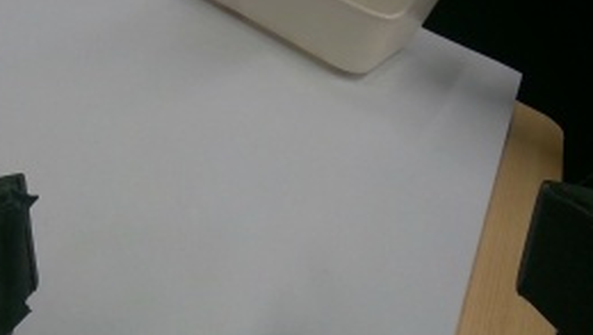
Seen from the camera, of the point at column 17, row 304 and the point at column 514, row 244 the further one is the point at column 514, row 244.
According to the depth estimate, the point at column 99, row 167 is twenty-one centimetres from the camera.
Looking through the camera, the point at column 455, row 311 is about twenty-three centimetres away.
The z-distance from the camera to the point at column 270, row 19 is thirty-seven centimetres.
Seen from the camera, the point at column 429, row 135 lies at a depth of thirty-five centimetres.
